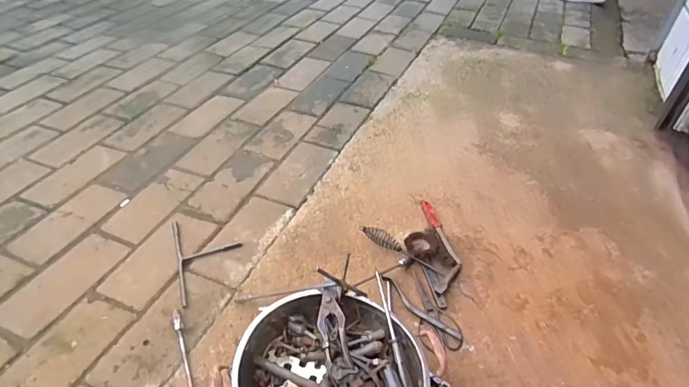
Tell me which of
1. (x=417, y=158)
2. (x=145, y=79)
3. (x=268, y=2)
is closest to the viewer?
(x=417, y=158)

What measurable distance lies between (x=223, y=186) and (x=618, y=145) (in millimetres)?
1377

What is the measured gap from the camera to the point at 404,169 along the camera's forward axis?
1.387m

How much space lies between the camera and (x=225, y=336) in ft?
2.955

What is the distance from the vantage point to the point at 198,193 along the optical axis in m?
1.241

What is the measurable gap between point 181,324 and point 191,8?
2046mm

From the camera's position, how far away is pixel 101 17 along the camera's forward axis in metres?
2.279

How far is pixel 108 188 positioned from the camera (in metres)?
1.246

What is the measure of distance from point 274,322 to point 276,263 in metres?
0.237

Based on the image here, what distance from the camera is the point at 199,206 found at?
1198mm

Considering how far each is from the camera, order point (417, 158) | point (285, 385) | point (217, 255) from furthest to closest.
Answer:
point (417, 158)
point (217, 255)
point (285, 385)

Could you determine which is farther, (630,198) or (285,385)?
(630,198)

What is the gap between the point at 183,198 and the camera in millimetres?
1225

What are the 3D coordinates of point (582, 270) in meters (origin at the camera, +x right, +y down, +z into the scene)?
(0.600, 0.195, 1.110)

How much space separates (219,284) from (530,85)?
1.600m

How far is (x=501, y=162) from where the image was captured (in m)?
1.450

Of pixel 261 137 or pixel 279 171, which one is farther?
pixel 261 137

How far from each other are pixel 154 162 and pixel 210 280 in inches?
20.93

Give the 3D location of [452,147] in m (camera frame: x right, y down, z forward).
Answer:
(0.367, -0.156, 1.491)

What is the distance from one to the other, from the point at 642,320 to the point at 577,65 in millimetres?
1630

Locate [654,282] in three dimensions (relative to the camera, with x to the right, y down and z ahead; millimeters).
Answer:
(767, 221, 1088)

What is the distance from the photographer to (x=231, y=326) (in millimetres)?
919

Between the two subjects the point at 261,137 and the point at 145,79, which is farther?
the point at 145,79
